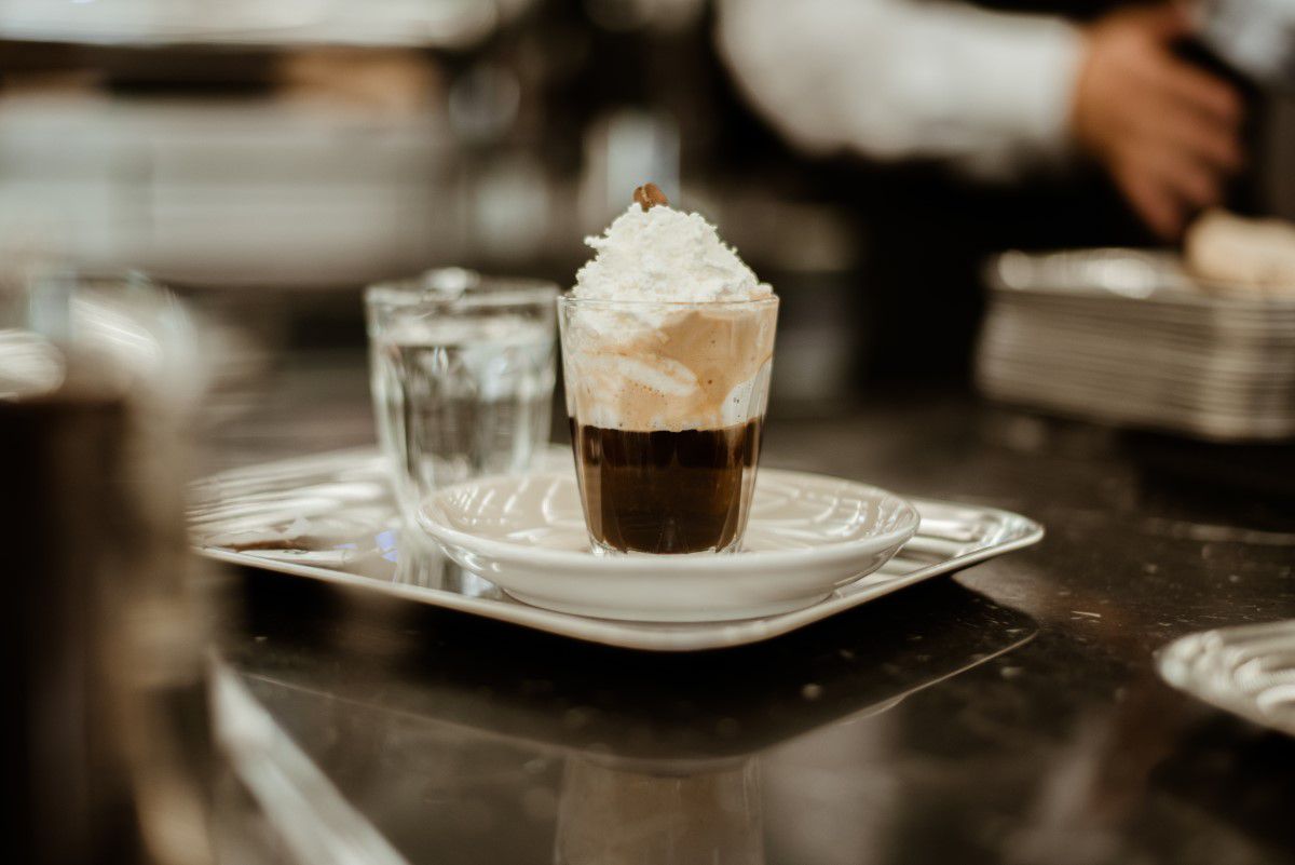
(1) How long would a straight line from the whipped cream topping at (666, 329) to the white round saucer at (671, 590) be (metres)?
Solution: 0.10 m
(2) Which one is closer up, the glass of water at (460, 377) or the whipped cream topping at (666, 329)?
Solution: The whipped cream topping
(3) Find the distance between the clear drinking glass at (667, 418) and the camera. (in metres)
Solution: 0.59 m
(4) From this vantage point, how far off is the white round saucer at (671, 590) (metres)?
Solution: 0.52 m
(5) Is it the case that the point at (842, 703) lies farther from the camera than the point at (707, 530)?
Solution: No
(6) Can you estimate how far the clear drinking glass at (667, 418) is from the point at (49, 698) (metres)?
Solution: 0.24 m
